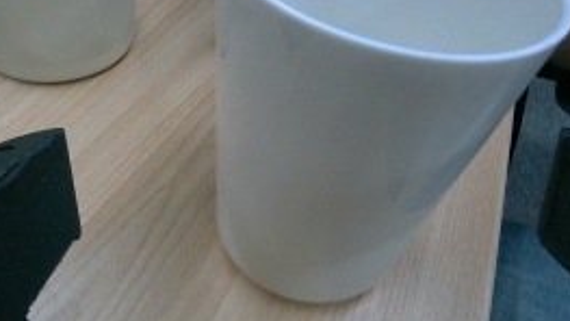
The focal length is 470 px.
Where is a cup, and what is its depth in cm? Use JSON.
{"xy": [397, 9], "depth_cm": 13.6}
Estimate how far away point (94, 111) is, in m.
0.20
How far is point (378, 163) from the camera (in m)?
0.10
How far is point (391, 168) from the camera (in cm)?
10.1
